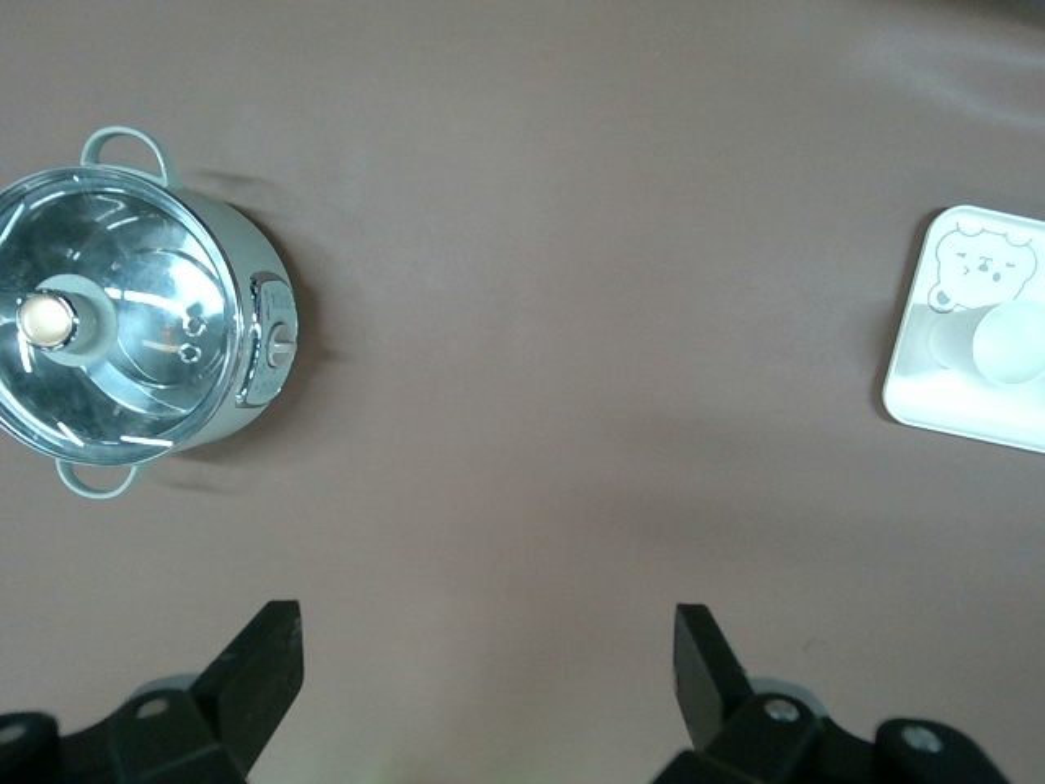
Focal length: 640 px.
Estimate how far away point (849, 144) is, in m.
0.616
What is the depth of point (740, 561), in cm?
66.9
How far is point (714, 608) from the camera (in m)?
0.675
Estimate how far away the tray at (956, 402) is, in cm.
62.9
